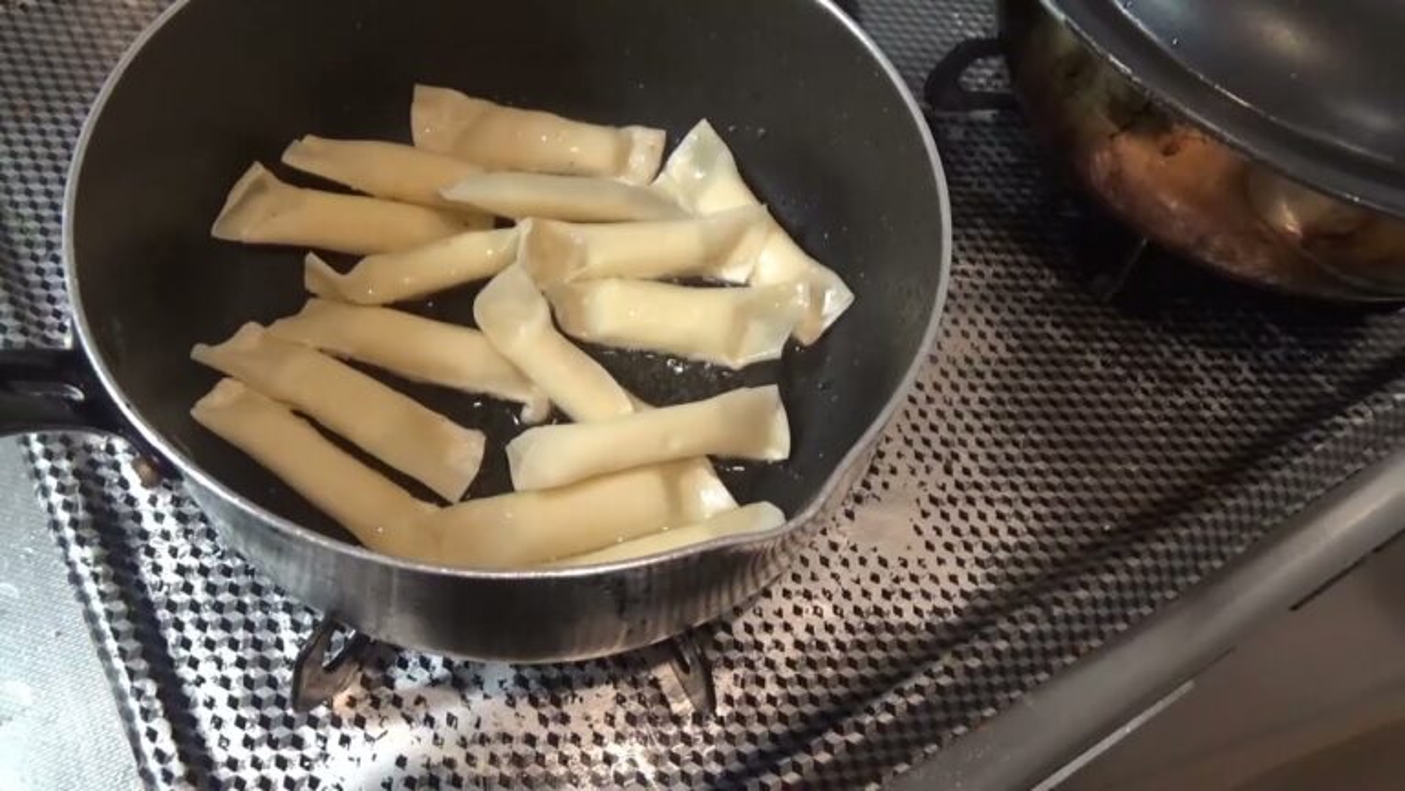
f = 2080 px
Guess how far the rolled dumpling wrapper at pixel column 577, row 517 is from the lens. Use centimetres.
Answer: approx. 52.1 centimetres
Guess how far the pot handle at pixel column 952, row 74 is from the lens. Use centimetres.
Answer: approx. 63.1 centimetres
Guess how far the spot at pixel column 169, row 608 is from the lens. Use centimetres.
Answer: approx. 51.6 centimetres
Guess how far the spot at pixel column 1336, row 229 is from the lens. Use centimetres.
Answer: approx. 52.6 centimetres
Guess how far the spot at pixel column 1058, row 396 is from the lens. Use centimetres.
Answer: approx. 58.6 centimetres
